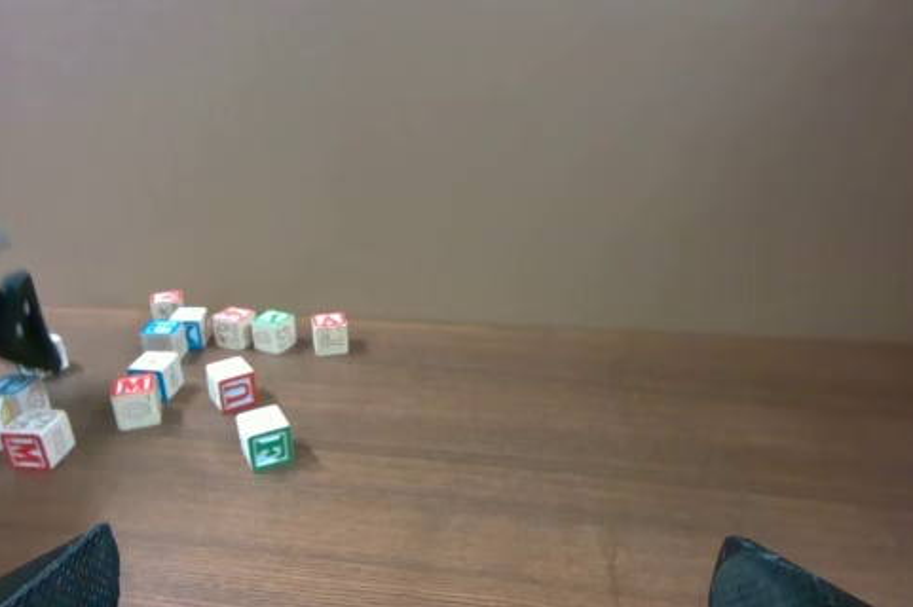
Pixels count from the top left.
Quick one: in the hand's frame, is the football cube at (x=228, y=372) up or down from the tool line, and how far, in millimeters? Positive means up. -151
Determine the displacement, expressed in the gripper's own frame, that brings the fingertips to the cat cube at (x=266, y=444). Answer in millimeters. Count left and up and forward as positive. 101, -163, 273
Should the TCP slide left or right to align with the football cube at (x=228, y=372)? left
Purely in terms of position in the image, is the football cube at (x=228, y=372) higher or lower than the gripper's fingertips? higher
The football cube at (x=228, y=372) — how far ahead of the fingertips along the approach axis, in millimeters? 352
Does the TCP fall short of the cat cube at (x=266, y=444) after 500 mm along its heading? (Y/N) N
